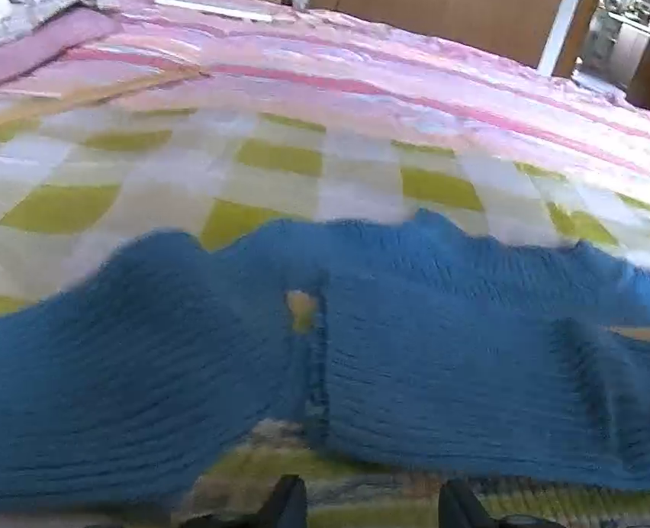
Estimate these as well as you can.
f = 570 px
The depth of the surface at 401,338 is 9 in.
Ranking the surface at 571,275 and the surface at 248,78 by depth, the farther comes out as the surface at 248,78.
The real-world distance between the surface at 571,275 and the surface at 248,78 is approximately 17 in.
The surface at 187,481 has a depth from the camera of 6 in.
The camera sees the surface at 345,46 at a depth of 32 in.
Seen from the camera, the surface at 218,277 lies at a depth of 9 in.
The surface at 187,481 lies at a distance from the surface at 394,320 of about 5 in.
